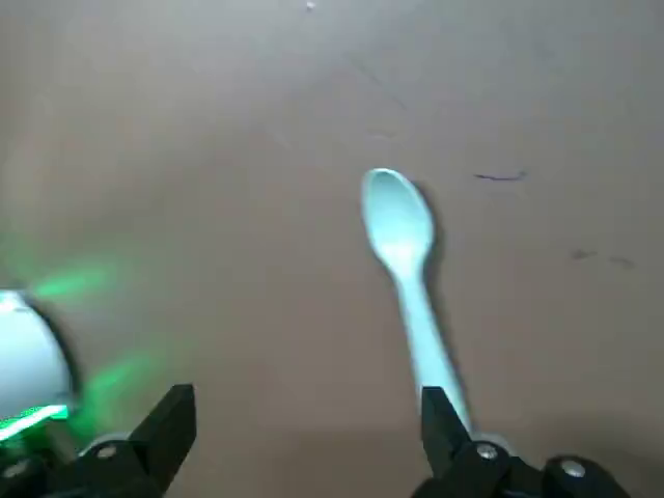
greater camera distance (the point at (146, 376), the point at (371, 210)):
the point at (146, 376)
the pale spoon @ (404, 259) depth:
207 millimetres
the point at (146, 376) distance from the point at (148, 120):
258 millimetres
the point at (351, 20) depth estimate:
195 millimetres
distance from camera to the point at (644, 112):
146 millimetres
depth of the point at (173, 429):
122 millimetres
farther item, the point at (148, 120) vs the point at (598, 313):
the point at (148, 120)
